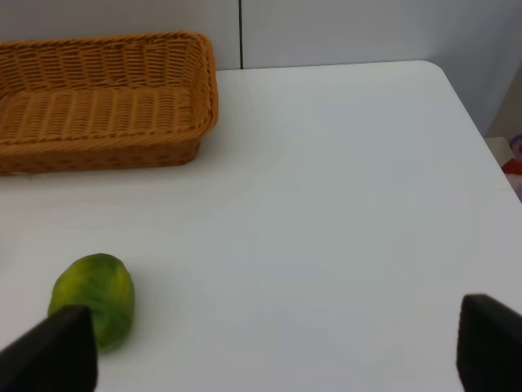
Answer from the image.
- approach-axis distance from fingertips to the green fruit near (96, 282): 9 inches
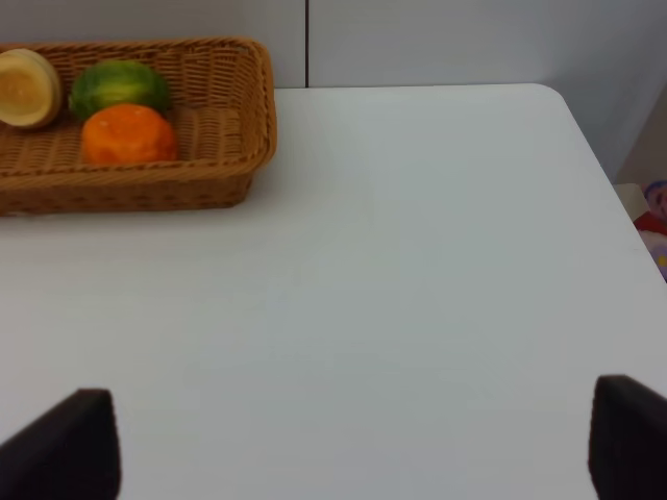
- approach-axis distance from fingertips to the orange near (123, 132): 16 inches
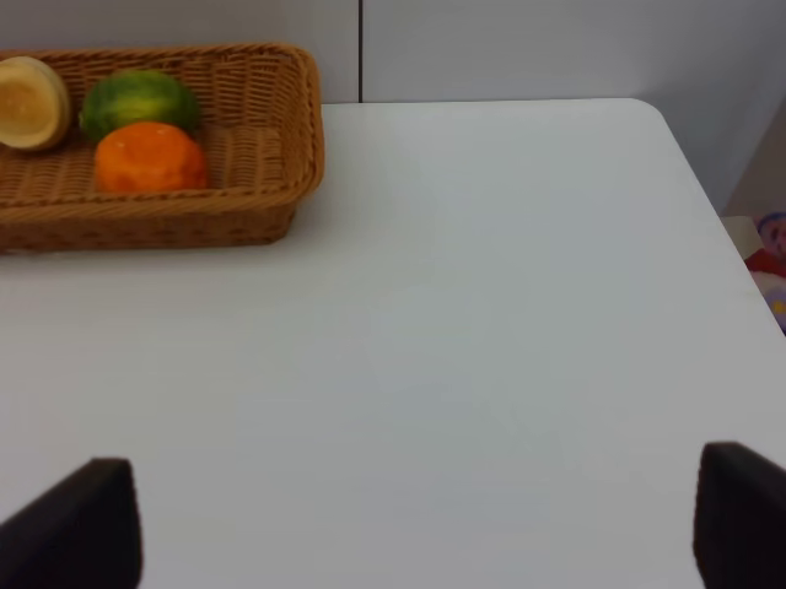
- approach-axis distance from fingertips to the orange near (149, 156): 16 inches
